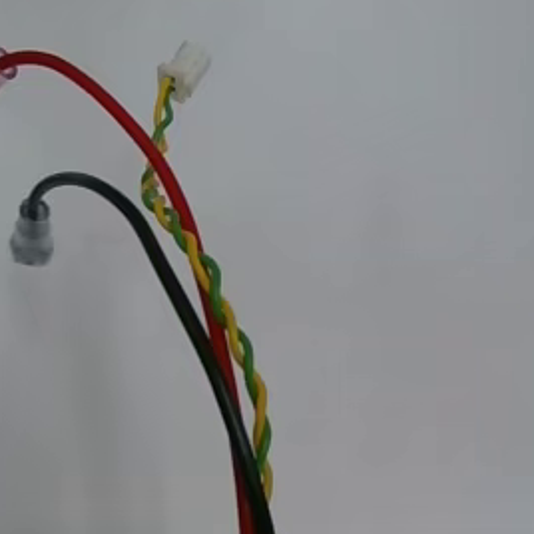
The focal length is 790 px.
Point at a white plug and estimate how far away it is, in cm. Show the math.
Location: (188, 66)
Endpoints: (174, 82), (206, 50)
Size in the image = √((206 − 174)² + (82 − 50)²) = 45 px
Real size ≈ 1.0 cm
Distance = focal length × real size / size in the image = 790 × 1.0 / 45 = 17.6 cm
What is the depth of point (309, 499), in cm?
20.9
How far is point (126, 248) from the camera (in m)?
0.185
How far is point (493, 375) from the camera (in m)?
0.204
